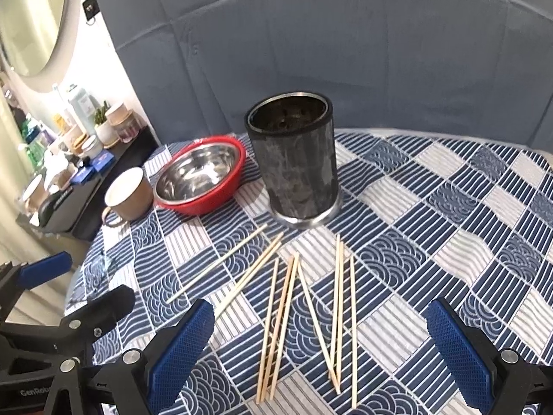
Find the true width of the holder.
Maybe 97 mm.
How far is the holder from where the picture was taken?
The camera is 294 mm from the holder.
